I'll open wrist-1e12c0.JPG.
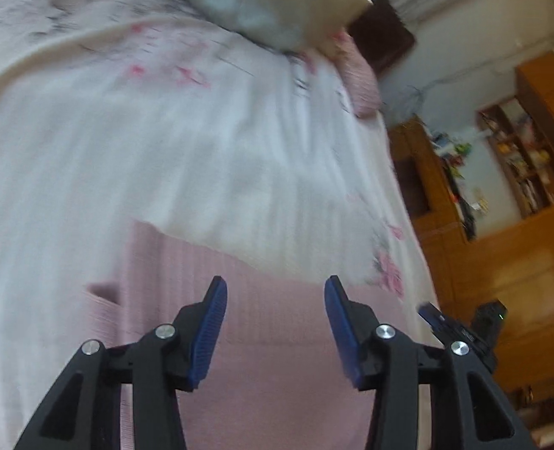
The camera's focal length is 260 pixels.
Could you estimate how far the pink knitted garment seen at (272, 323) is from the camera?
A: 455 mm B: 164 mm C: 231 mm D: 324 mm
C
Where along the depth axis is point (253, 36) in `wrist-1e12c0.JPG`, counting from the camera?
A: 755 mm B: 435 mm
B
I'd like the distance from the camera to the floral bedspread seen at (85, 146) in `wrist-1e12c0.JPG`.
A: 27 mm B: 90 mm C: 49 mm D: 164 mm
D
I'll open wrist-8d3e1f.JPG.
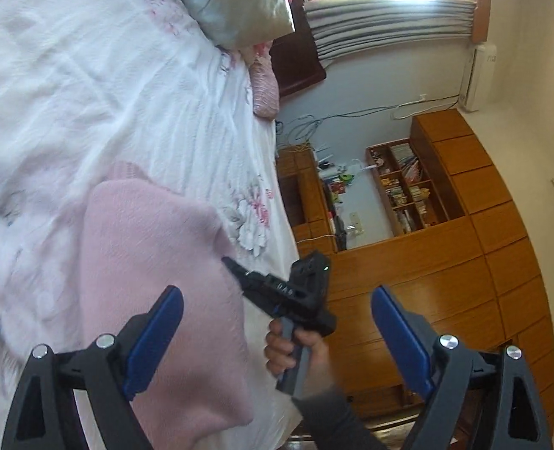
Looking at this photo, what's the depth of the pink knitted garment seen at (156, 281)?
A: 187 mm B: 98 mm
A
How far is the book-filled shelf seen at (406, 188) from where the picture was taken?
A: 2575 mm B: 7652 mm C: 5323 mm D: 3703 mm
A
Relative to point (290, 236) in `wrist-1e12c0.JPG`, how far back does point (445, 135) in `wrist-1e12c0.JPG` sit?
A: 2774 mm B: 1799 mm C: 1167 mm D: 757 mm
B
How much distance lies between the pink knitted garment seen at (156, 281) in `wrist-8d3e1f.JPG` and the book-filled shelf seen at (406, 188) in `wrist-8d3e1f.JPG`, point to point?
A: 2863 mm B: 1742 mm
A
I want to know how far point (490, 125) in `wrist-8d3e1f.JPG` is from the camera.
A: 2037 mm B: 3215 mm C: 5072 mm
A
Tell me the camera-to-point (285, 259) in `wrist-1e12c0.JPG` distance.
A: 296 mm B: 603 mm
A
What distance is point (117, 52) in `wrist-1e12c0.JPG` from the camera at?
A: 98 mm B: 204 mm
B
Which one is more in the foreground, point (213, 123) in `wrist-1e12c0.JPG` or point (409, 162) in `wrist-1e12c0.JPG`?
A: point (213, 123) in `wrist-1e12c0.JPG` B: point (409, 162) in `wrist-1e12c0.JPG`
A
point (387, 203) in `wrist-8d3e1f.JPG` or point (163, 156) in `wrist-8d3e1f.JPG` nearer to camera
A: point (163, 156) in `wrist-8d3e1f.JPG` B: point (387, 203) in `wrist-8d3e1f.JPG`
A
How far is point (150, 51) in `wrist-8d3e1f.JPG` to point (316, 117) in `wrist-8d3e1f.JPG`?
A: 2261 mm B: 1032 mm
A
